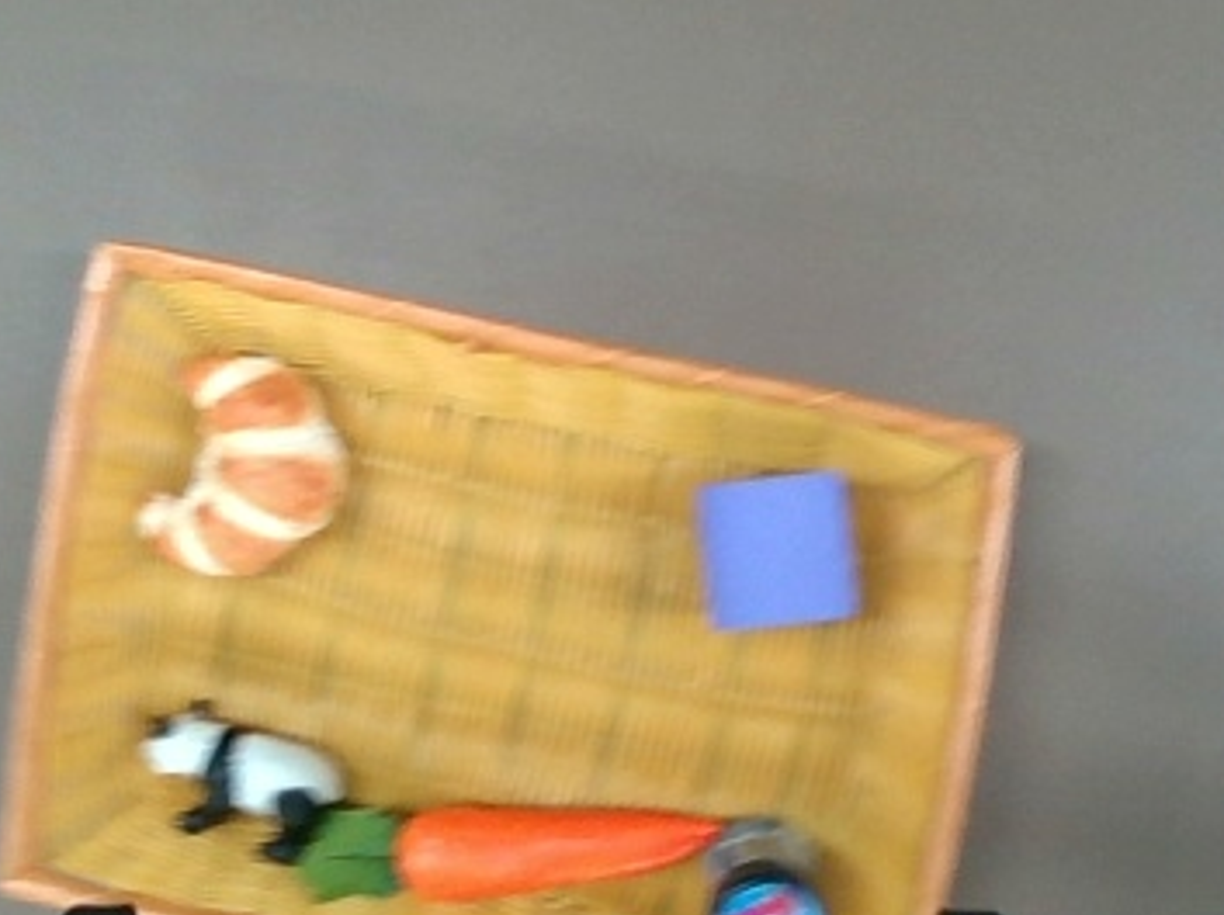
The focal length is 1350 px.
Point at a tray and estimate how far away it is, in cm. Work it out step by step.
Pixel: (60, 570)
Endpoints: (37, 575), (974, 771)
Apparent span = sqrt((974 - 37)^2 + (771 - 575)^2) = 957 px
True span ≈ 40.0 cm
Distance from the camera = focal length * true span / apparent span = 1350 * 40.0 / 957 = 56.4 cm
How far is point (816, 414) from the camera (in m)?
0.555
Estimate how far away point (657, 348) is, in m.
0.616
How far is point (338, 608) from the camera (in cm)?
62.1
